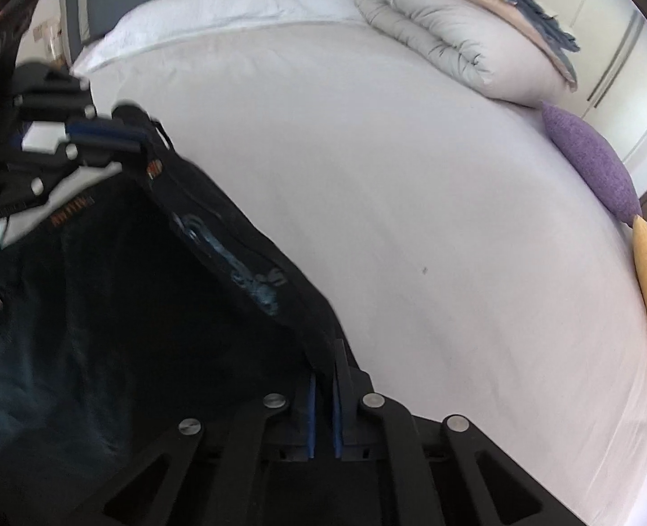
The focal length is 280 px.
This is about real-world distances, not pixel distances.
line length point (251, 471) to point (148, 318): 0.145 metres
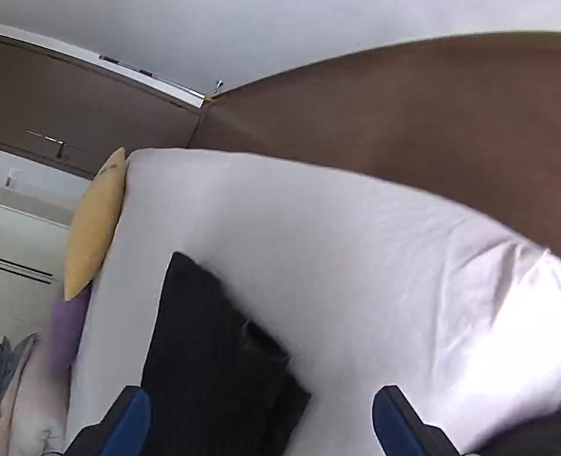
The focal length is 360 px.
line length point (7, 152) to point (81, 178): 0.733 metres
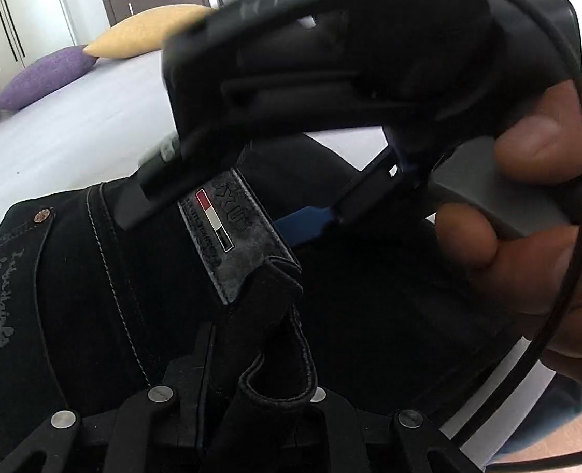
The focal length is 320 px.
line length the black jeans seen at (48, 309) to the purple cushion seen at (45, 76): 1.108 metres
